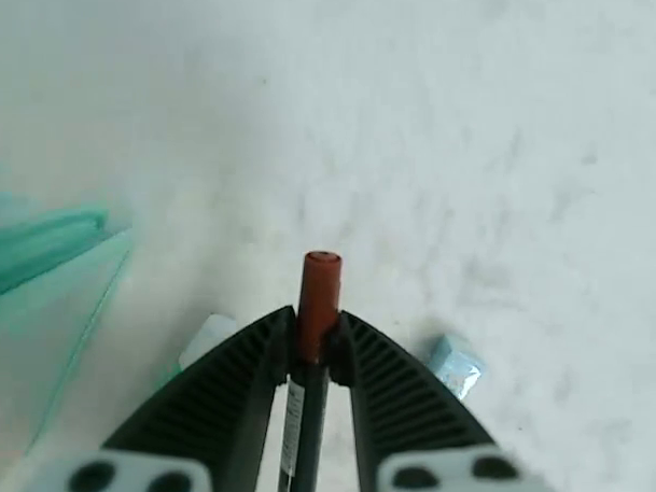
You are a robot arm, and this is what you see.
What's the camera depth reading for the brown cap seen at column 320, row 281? It's roughly 127 millimetres from the lens.
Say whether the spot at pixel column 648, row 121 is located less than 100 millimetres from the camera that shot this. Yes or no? no
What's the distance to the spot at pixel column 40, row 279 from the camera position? 193 millimetres, roughly.
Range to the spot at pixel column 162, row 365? Around 203 millimetres.
